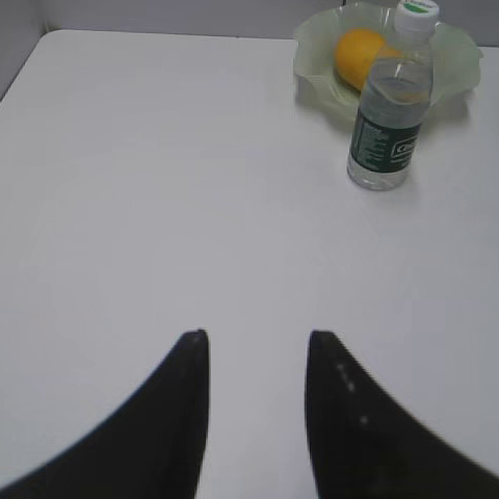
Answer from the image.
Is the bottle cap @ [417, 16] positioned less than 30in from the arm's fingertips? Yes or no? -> Yes.
